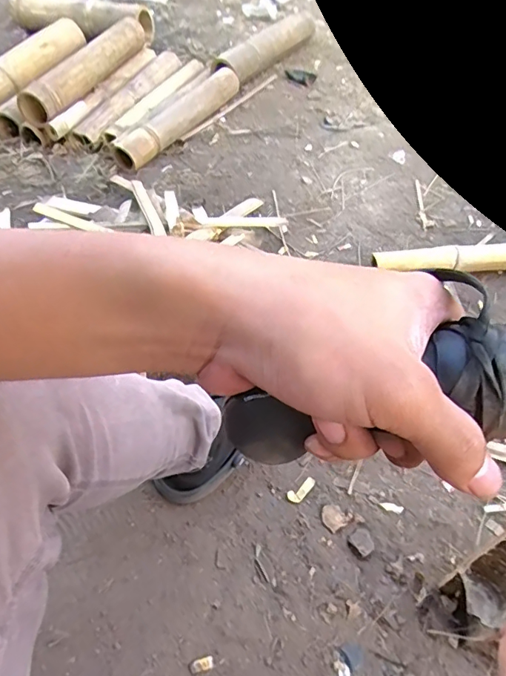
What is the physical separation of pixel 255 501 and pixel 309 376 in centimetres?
55.6

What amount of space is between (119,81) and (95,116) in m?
0.215

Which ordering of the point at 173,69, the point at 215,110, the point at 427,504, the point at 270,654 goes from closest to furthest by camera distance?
1. the point at 270,654
2. the point at 427,504
3. the point at 215,110
4. the point at 173,69

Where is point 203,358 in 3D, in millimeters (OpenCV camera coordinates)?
(-18, 8, 171)

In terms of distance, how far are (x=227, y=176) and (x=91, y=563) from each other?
0.918 meters

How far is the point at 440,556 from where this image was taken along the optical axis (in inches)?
24.84

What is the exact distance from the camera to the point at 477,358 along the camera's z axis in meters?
0.162

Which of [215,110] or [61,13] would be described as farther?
[61,13]

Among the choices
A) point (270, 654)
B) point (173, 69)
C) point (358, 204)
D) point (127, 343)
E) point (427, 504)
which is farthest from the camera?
point (173, 69)

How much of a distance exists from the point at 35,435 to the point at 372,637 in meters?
0.498

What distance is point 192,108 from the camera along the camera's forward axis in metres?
1.301

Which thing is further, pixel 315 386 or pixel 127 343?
pixel 127 343

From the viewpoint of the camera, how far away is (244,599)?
560 mm

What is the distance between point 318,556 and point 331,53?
166.6 centimetres

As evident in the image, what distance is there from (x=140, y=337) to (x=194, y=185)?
3.411 ft

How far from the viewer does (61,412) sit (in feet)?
0.912

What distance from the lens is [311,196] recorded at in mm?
1148

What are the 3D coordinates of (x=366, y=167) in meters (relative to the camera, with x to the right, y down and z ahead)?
(0.298, -0.448, 1.258)

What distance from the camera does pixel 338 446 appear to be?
0.174m

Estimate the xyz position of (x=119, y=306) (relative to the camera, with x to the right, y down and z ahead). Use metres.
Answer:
(-0.046, -0.011, 0.162)

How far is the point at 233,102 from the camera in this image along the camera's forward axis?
1.429 meters

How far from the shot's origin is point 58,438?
27.6 centimetres

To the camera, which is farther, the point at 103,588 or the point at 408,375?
the point at 103,588
